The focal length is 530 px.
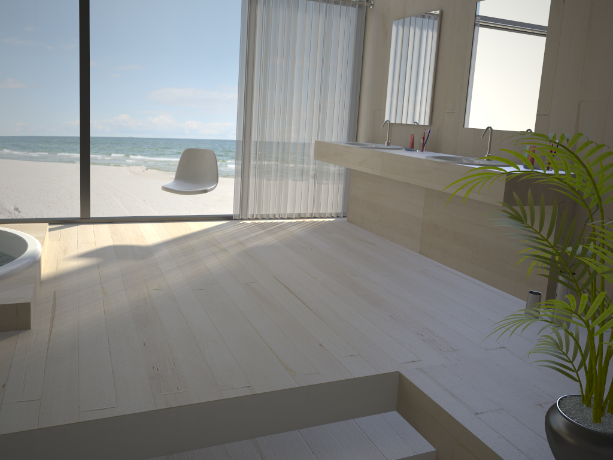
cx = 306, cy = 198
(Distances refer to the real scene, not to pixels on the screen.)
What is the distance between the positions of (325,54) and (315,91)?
1.14ft

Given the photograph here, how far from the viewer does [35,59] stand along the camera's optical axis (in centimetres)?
1294

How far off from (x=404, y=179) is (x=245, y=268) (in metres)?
1.21

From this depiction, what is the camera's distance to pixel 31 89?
13016 millimetres

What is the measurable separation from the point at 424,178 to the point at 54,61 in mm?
12478

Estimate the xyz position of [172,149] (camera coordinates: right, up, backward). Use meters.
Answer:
(-3.67, 1.34, -14.54)

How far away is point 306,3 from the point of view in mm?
4702

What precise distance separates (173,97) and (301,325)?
41.8ft

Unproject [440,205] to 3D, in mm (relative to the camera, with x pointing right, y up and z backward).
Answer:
(973, -50, -3837)

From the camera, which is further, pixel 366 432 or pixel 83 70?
pixel 83 70

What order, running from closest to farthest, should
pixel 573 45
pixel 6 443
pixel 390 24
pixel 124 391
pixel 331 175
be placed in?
1. pixel 6 443
2. pixel 124 391
3. pixel 573 45
4. pixel 390 24
5. pixel 331 175

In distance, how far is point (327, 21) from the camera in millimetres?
4875

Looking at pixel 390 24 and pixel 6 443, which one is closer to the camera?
pixel 6 443

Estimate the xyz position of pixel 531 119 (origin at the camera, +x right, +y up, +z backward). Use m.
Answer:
(1.38, 0.48, -3.24)

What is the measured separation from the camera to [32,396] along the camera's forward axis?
1808 mm

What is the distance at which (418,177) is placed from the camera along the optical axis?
3.42 m

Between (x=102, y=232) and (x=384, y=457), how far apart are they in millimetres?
3025

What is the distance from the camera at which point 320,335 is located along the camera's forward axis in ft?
8.08

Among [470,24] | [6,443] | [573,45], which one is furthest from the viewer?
[470,24]

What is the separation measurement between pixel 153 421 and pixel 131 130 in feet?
43.6

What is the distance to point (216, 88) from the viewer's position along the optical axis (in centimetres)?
1454

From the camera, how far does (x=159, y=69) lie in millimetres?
14105

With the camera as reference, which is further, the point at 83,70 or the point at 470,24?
the point at 83,70
